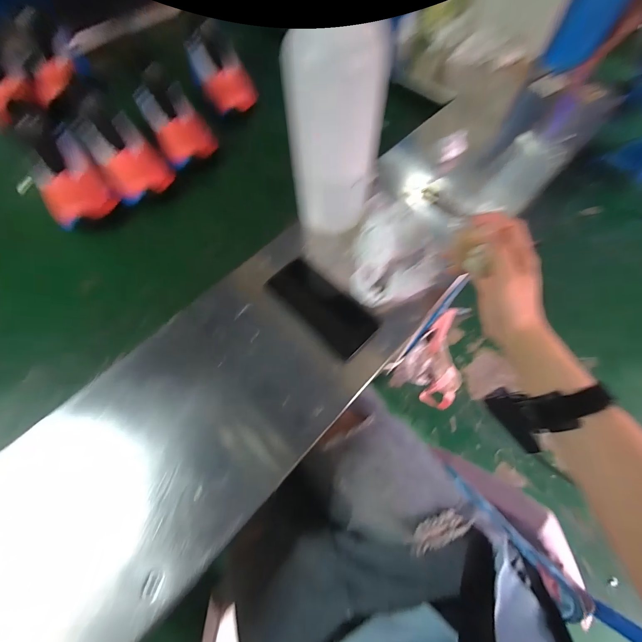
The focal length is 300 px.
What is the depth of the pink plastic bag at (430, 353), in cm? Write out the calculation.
Edges: (445, 311), (445, 409)
Real size across the view: about 29.2 cm
Size in the image = 409 - 311 = 98 px
Depth = focal length * real size / size in the image = 300 * 29.2 / 98 = 89.4 cm
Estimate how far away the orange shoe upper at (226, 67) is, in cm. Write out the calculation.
Edges: (196, 28), (243, 113)
Real size across the view: about 19.7 cm
Size in the image = sqrt((243 - 196)^2 + (113 - 28)^2) = 97 px
Depth = focal length * real size / size in the image = 300 * 19.7 / 97 = 60.9 cm
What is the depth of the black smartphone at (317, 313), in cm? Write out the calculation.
Edges: (283, 266), (363, 344)
Real size across the view: about 14.4 cm
Size in the image = sqrt((363 - 283)^2 + (344 - 266)^2) = 112 px
Depth = focal length * real size / size in the image = 300 * 14.4 / 112 = 38.6 cm
